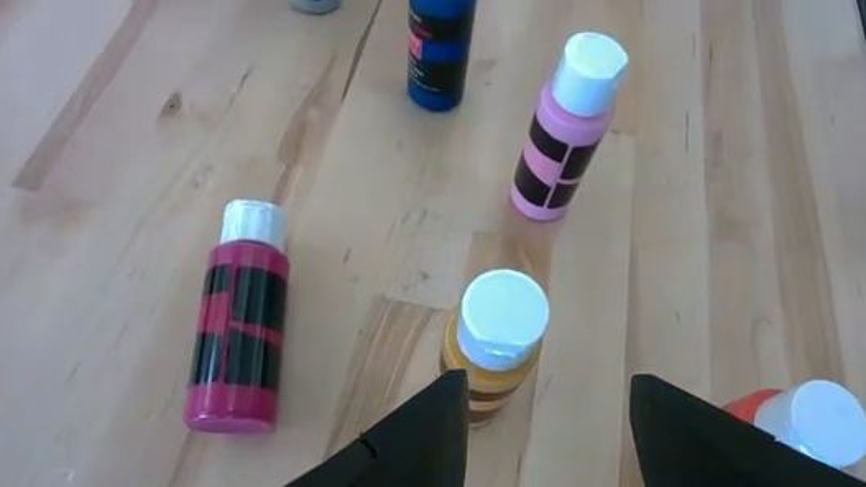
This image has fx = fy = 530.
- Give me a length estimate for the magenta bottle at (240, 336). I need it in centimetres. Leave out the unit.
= 10.1
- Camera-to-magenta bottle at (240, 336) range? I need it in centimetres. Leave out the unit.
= 20.7
